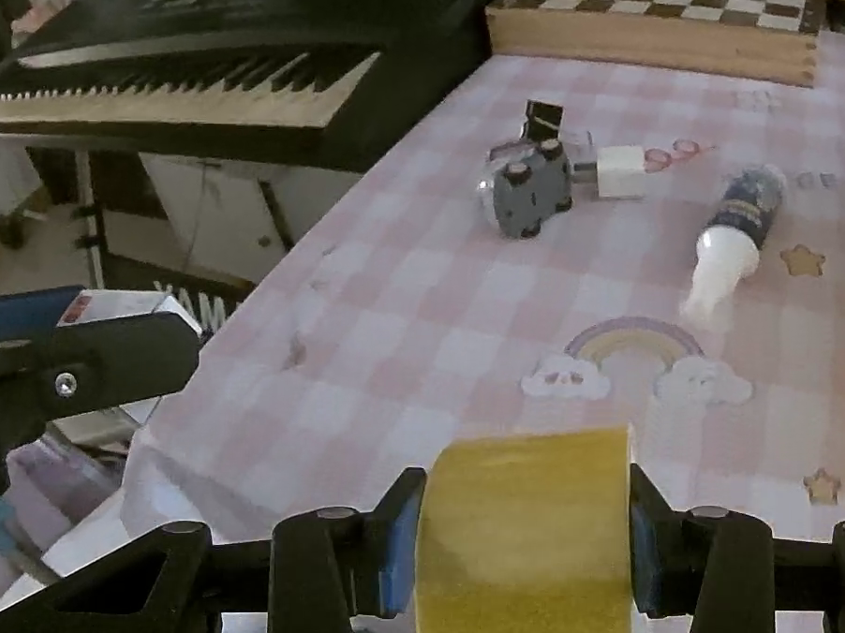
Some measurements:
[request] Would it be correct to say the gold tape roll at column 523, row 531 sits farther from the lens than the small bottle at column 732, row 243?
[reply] no
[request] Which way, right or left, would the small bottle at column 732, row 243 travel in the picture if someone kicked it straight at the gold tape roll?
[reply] left
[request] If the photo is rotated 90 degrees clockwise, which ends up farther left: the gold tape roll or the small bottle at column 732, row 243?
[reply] the gold tape roll
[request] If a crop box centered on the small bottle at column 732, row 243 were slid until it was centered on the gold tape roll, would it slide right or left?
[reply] left
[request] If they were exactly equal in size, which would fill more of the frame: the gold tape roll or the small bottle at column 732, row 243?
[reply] the gold tape roll
